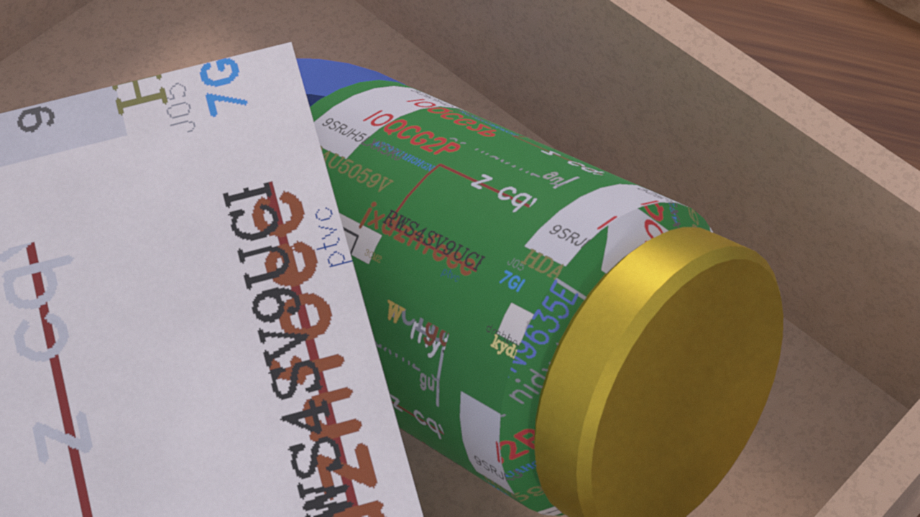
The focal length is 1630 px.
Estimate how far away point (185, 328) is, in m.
0.325
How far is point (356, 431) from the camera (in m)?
0.318
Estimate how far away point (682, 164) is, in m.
0.446
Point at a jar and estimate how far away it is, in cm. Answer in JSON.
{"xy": [547, 309], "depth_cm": 31.7}
